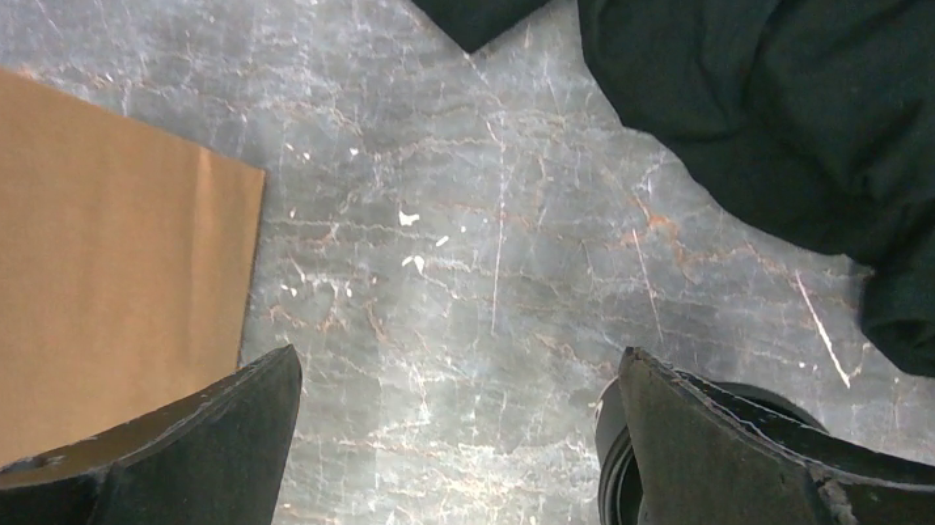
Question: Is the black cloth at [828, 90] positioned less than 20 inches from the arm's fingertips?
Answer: yes

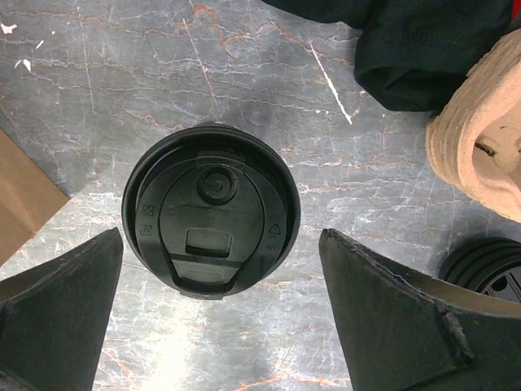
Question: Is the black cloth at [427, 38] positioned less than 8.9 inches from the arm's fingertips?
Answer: yes

